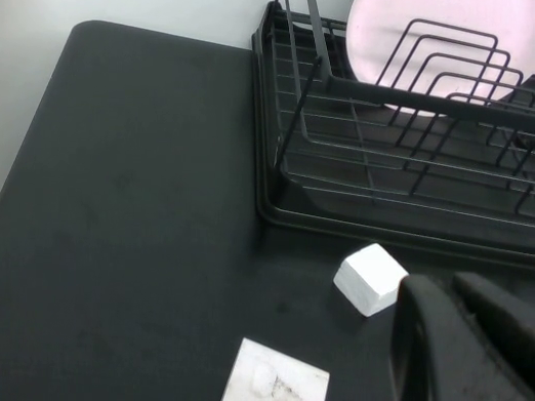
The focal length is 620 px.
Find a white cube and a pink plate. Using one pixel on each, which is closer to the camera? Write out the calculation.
White cube: pixel (371, 278), depth ~ 42.1 cm
Pink plate: pixel (438, 11), depth ~ 61.3 cm
Depths: 42.1 < 61.3
Closer: white cube
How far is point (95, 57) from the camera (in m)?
0.63
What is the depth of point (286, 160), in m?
0.49
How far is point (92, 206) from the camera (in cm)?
46.5
